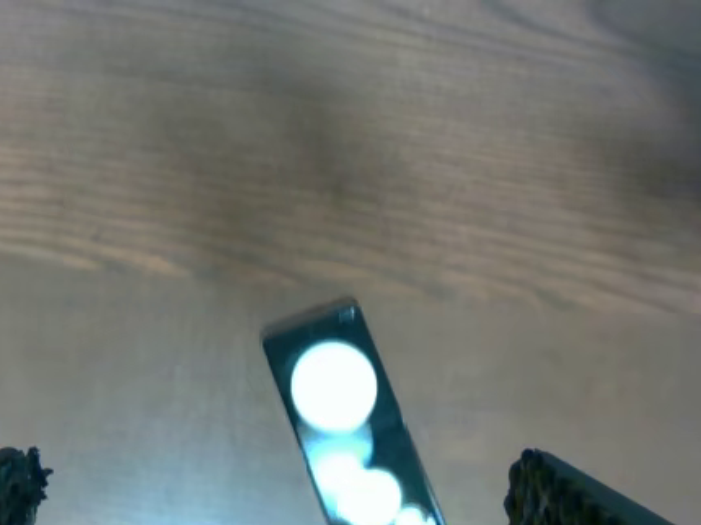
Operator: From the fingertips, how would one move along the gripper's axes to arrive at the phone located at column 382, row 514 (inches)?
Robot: 2.6 to the right, 7.8 down, 6.5 forward
